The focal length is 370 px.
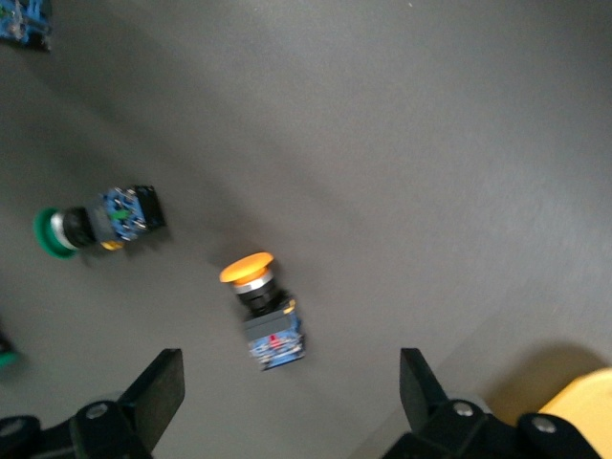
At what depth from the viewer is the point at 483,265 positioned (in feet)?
0.900

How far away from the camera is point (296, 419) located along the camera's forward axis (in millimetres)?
304

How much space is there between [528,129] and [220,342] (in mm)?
281

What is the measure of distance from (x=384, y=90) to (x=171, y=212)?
18.2 centimetres

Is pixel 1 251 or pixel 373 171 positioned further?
pixel 1 251

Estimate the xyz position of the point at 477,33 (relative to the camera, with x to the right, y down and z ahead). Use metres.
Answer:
(0.116, -0.135, 0.251)

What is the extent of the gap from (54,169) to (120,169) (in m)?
0.053

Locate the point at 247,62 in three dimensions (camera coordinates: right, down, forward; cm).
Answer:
(-4.4, -12.1, 26.4)

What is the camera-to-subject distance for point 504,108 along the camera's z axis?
25.7 cm

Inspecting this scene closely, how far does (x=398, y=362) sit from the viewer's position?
29.1cm

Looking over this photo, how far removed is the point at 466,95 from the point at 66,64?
292mm

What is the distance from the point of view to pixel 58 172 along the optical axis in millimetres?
285

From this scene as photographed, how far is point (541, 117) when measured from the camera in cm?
25.6

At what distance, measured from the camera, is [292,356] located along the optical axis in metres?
0.266

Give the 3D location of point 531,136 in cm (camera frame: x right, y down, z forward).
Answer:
(15.7, -6.7, 25.9)

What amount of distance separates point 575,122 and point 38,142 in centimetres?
39.5

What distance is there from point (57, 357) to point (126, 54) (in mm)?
252

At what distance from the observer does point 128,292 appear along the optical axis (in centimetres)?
29.7

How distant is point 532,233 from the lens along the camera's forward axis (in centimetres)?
26.9

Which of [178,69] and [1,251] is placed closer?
[178,69]

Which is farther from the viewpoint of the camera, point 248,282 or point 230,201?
point 230,201
